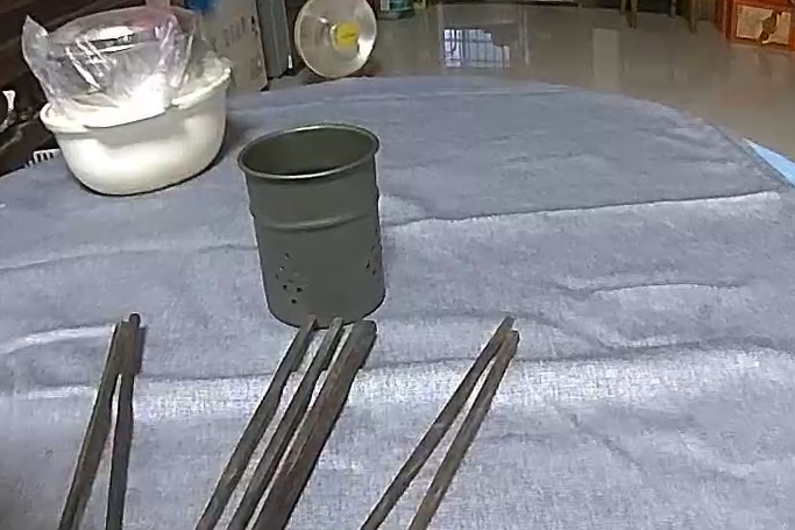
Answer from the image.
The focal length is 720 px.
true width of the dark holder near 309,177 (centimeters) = 7
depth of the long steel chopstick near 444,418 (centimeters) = 36
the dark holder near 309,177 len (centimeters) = 12
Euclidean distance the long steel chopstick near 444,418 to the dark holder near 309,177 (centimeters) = 15
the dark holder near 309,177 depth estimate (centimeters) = 38
